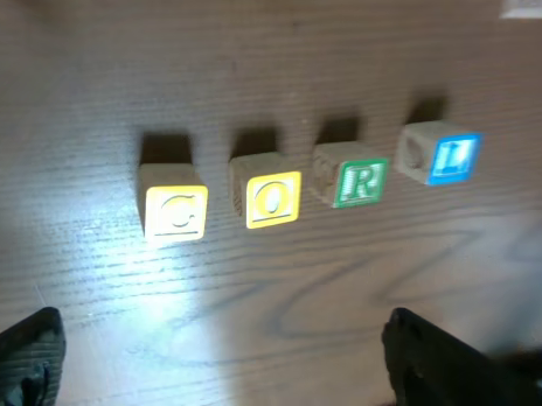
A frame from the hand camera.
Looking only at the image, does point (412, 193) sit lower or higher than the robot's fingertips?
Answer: In the image, point (412, 193) appears higher than the robot's fingertips.
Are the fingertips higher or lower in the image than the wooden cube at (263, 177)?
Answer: The fingertips are lower in the image.
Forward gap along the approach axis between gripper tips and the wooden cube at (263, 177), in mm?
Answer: Approximately 105mm.
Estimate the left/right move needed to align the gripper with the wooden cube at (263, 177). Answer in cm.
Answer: From here, 2.2cm to the right.
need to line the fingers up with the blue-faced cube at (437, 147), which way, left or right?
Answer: I'd say right.
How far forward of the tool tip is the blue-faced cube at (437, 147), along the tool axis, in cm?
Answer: 13.9cm from the fingertips.
